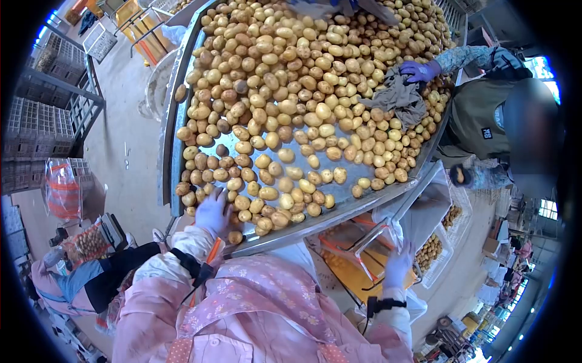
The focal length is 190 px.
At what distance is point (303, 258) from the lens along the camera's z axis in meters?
0.53

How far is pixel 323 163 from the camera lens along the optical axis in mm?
568

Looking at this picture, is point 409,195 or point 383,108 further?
point 409,195

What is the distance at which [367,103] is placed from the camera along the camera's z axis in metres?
0.52

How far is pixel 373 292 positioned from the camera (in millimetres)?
674

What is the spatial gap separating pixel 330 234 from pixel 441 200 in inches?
30.24

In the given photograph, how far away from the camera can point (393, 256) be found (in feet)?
1.50

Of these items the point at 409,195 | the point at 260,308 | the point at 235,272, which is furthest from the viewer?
the point at 409,195

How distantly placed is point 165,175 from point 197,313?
0.41 m

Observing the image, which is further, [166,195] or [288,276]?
[166,195]

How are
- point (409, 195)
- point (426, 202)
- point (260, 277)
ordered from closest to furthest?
point (260, 277) < point (409, 195) < point (426, 202)

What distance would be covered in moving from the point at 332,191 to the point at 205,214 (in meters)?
0.38

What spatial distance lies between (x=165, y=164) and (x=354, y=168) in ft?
1.92

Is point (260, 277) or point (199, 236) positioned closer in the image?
point (260, 277)

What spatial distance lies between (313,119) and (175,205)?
0.50 meters

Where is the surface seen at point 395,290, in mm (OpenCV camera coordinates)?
(302, 308, 378)

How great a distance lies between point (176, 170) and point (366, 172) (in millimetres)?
599

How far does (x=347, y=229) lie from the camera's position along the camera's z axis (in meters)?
1.35

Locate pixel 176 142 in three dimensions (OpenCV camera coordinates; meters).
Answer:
(-0.328, -0.107, 0.486)

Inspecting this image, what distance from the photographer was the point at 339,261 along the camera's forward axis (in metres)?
1.28

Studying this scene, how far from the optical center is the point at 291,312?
0.751 feet

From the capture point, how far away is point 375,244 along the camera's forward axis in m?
1.25

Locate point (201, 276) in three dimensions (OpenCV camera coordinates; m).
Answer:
(-0.199, 0.232, 0.367)
